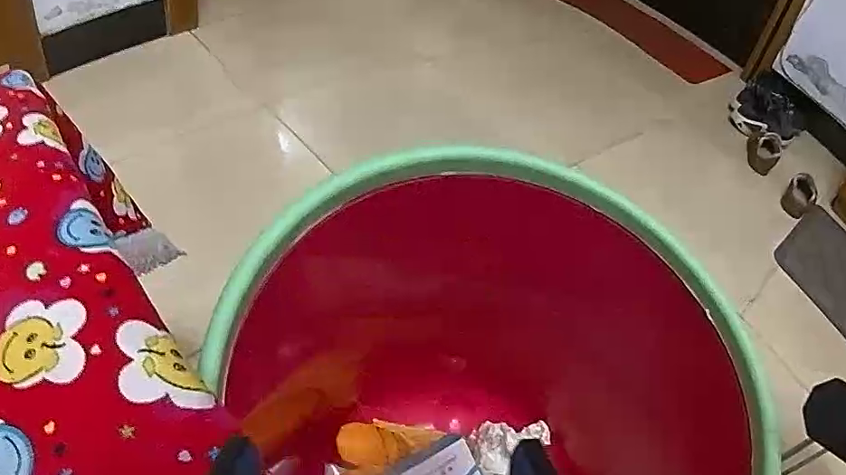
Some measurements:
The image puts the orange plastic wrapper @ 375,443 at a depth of thirty-nine centimetres.
